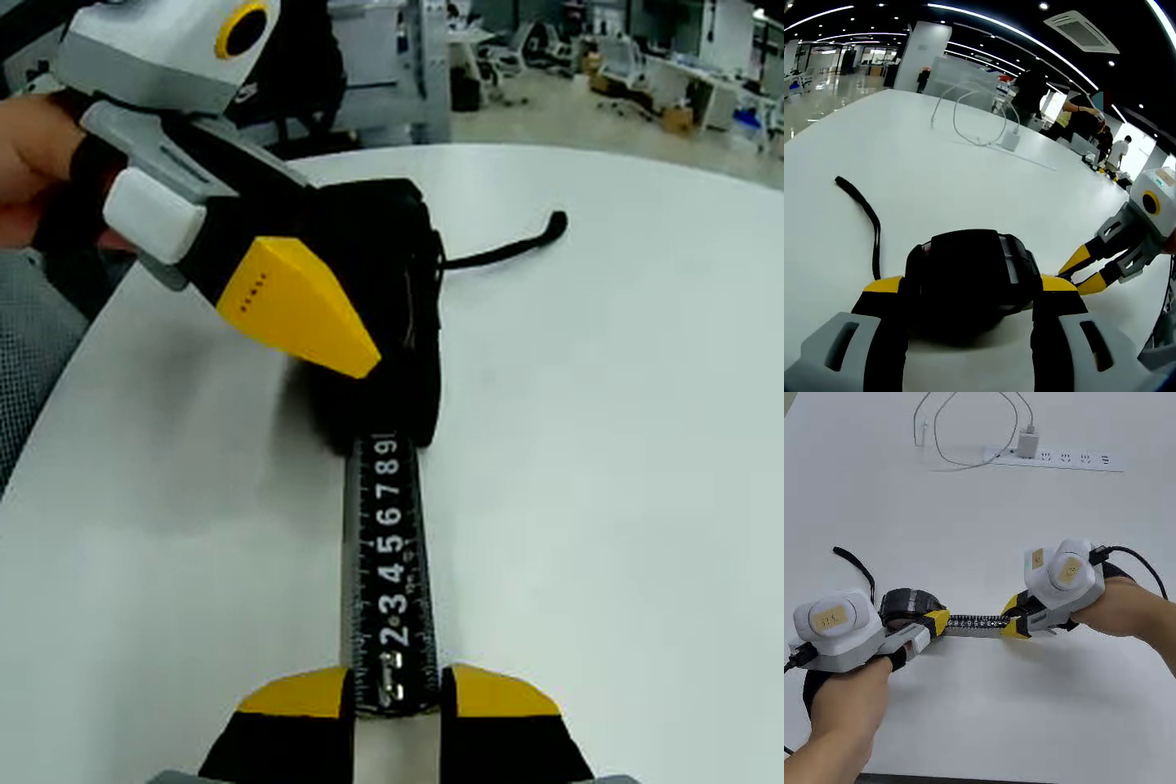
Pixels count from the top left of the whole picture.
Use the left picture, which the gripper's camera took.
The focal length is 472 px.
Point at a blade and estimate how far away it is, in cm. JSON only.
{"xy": [388, 580], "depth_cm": 12.5}
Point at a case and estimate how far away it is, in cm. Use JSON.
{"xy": [388, 291], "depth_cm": 15.6}
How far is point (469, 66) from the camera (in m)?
2.964
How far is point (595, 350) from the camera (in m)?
0.214
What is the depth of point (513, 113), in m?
2.782
